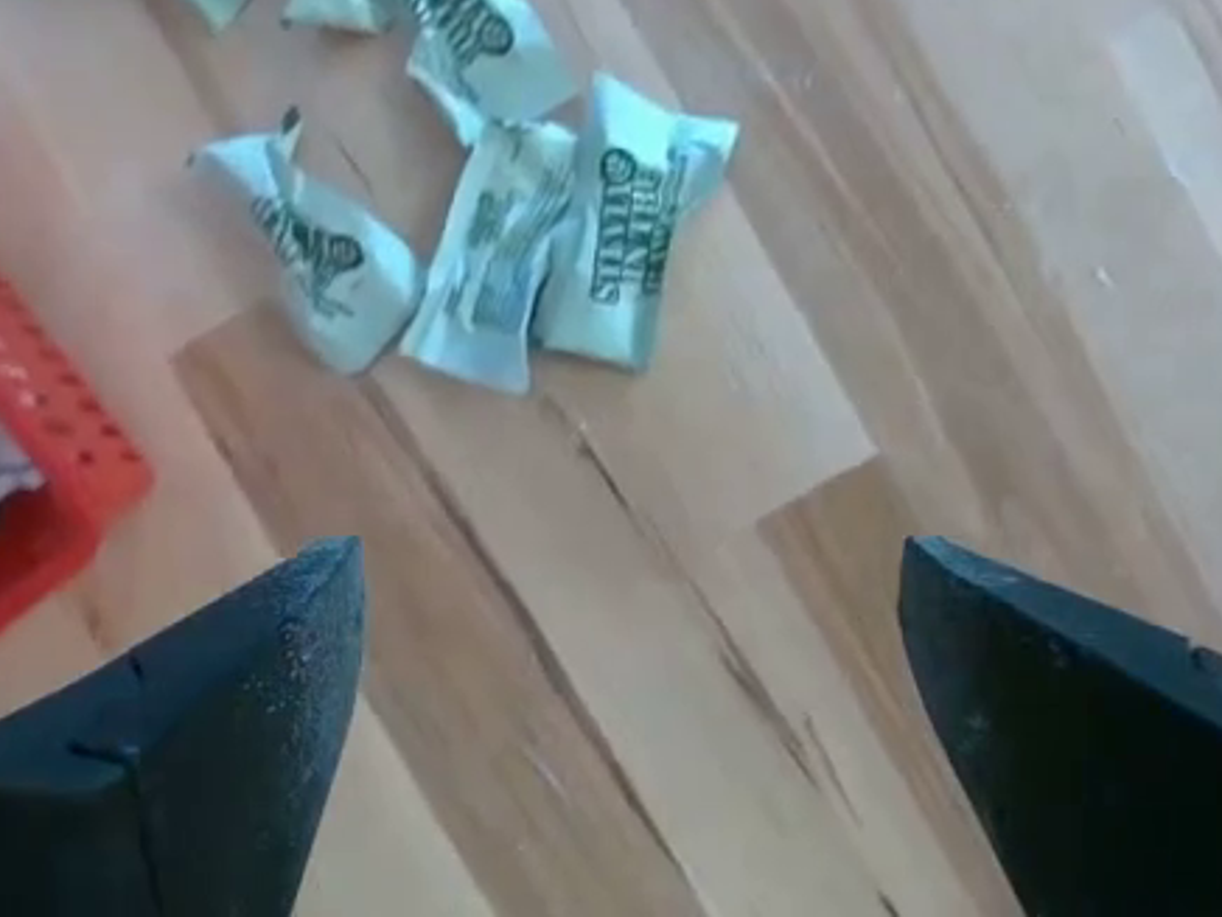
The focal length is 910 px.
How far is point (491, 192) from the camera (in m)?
0.204
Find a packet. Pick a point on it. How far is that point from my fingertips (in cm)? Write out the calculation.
Where the fingertips would meet: at (648, 570), depth ≈ 10.9 cm
Packet: at (651, 155), depth ≈ 19.9 cm
Forward = object depth - fingertip depth = 19.9 - 10.9 = 9.0 cm
Right of the fingertips ≈ 1.0 cm
Down from the fingertips ≈ -7.5 cm
Straight-line distance = √(forward² + right² + down²) = √(9.0² + 1.0² + (-7.5)²) = 11.8 cm
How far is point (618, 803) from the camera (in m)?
0.212
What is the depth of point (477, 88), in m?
0.204
